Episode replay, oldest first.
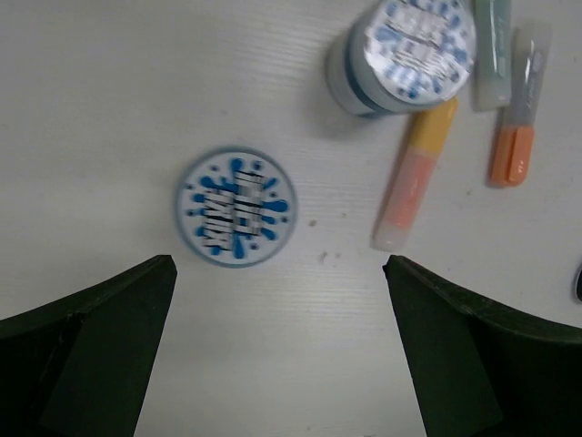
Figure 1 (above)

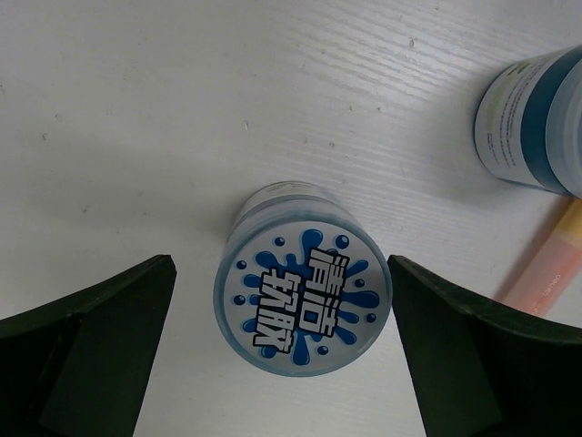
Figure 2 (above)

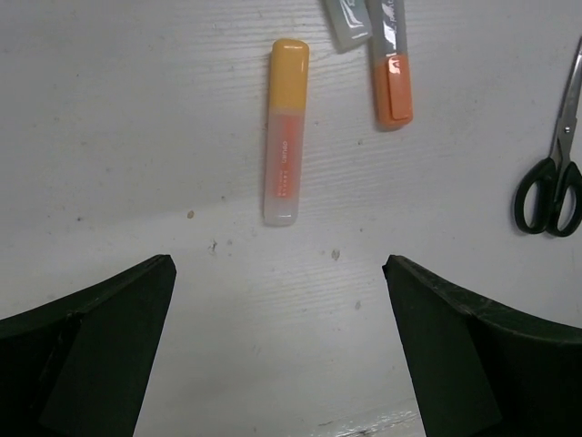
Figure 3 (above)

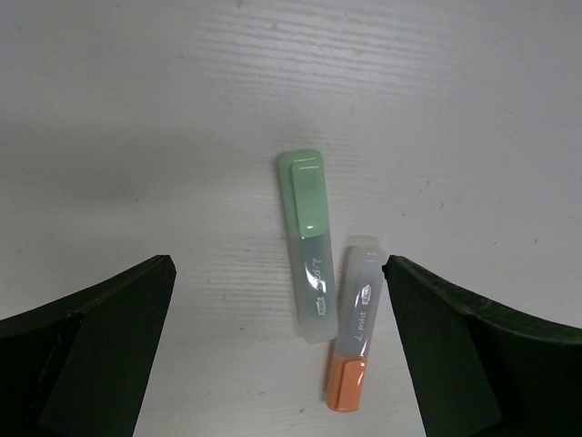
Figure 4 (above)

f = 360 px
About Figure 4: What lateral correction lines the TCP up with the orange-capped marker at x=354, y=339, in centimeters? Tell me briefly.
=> Laterally, the orange-capped marker at x=354, y=339 lies away from the gripper tips by 4.4cm right.
